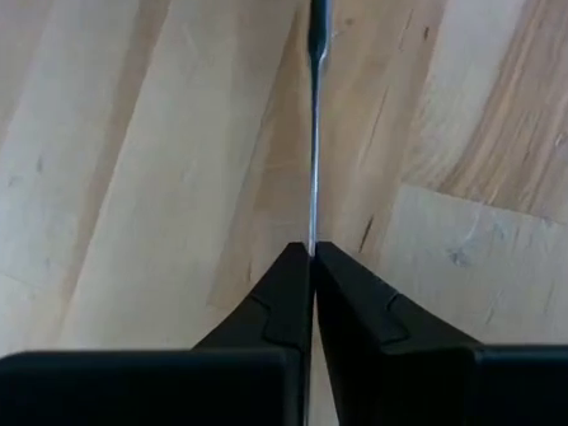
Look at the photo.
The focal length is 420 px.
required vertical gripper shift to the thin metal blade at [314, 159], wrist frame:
up 29 mm
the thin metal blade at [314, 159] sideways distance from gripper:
left 2 mm
